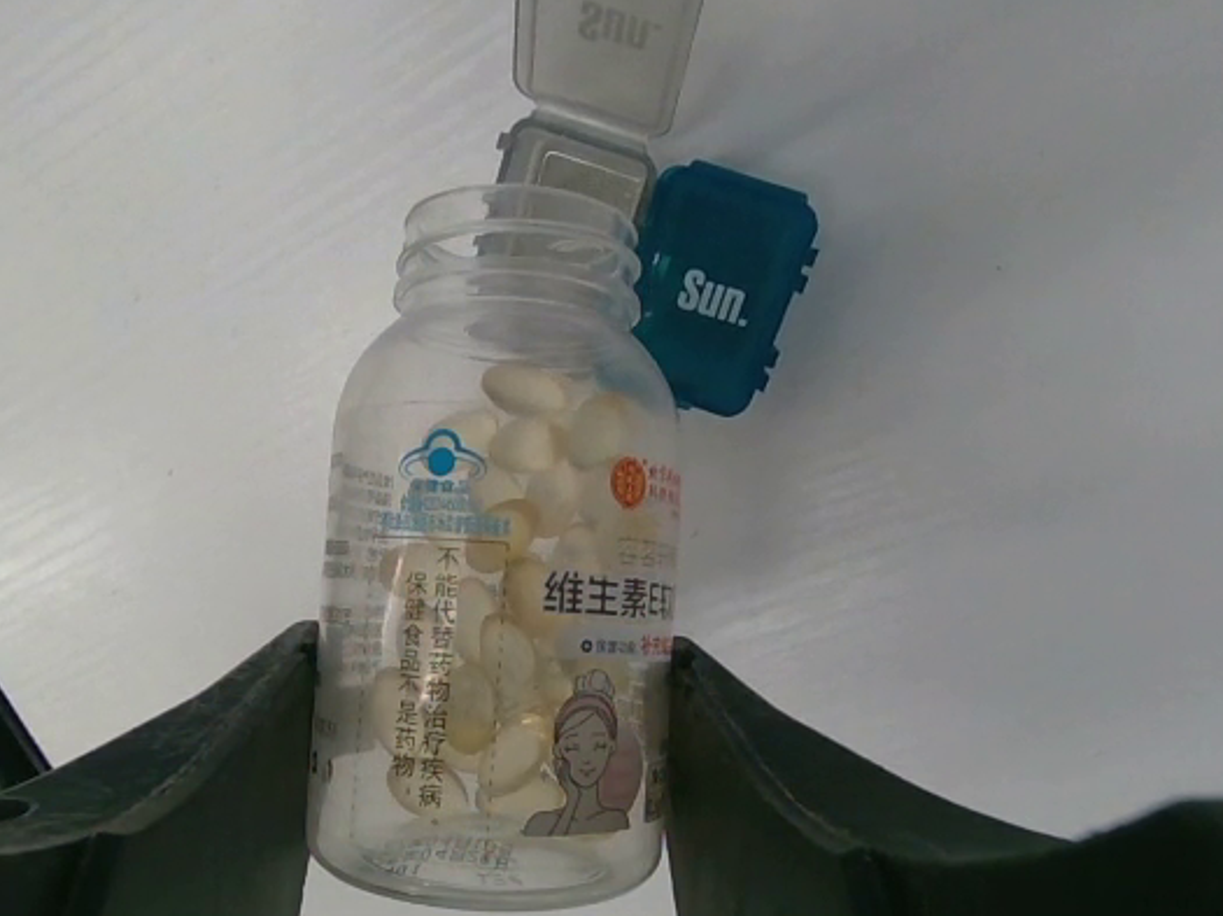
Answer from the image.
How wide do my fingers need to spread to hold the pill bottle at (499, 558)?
My estimate is 5 cm.
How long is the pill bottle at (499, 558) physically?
around 9 cm
